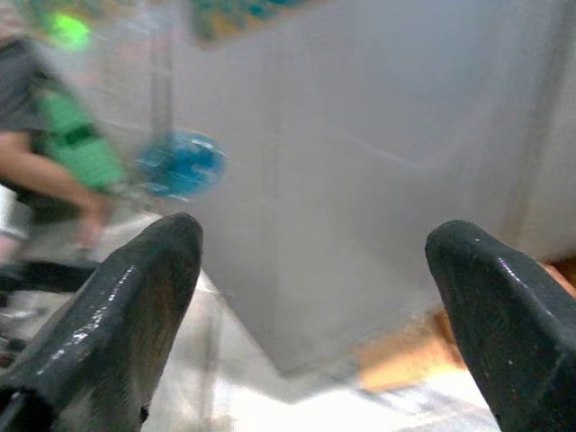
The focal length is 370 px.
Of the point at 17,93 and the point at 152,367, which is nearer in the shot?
the point at 152,367

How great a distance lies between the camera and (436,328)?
872 mm

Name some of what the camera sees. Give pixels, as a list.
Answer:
- grey door (360, 163)

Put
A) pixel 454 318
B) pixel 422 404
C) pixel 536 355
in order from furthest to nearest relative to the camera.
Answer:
1. pixel 422 404
2. pixel 454 318
3. pixel 536 355

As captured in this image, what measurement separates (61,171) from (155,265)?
101.1 centimetres

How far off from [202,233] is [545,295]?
8.2 cm

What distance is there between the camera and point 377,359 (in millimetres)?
863

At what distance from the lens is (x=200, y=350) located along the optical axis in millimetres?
1026

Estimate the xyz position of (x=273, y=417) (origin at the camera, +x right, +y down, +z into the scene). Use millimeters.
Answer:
(-32, 477, 843)

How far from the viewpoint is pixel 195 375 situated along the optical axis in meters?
0.97

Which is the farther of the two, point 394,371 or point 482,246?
point 394,371

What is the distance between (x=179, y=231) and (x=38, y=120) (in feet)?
3.34

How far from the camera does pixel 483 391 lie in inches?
2.87

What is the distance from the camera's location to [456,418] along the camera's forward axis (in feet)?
2.43

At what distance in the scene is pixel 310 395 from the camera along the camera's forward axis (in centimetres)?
85.3

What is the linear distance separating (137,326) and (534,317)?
0.07 meters

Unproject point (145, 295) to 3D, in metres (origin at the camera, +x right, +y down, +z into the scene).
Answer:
(-0.026, 0.015, 0.067)

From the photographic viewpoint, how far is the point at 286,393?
87.2cm
